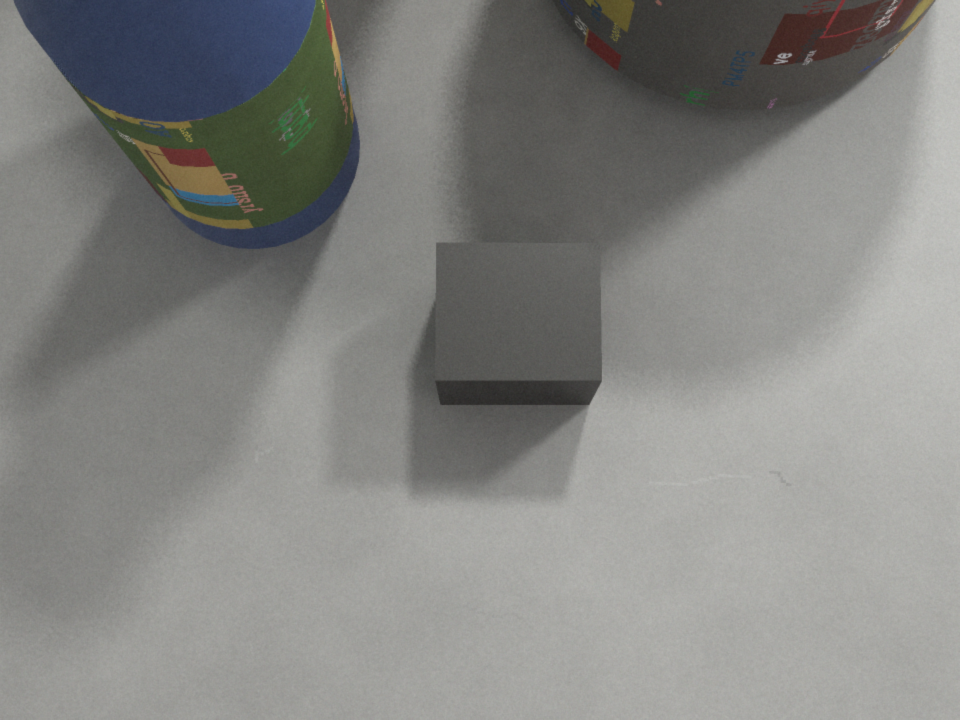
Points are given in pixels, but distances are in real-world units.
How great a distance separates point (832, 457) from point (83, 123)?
0.166 meters

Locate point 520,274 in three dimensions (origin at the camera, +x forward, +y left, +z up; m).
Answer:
(0.238, -0.007, 0.015)

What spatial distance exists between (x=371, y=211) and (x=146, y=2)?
0.334 feet

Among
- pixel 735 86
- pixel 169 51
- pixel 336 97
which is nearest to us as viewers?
pixel 169 51

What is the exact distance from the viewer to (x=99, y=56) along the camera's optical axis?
0.596ft

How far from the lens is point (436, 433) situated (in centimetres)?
26.2

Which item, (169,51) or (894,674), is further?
(894,674)

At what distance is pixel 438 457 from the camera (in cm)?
26.1

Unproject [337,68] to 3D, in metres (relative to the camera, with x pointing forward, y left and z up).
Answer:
(0.231, 0.025, 0.051)

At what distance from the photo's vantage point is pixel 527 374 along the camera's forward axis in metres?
0.235

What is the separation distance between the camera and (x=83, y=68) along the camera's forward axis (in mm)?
185

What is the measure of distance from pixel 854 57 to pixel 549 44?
0.205 ft

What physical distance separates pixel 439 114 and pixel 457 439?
68 mm

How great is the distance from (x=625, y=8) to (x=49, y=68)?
12.1cm

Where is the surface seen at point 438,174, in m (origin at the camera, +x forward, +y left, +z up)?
(0.272, 0.008, 0.038)

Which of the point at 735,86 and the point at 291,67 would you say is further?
the point at 735,86

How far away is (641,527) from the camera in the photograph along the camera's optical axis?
10.18 inches

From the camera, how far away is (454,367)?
235 mm

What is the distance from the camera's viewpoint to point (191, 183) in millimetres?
228

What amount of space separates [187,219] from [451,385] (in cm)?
6.4

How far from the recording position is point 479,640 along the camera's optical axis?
25.5 centimetres

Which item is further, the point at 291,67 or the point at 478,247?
the point at 478,247

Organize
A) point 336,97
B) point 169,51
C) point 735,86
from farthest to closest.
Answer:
1. point 735,86
2. point 336,97
3. point 169,51
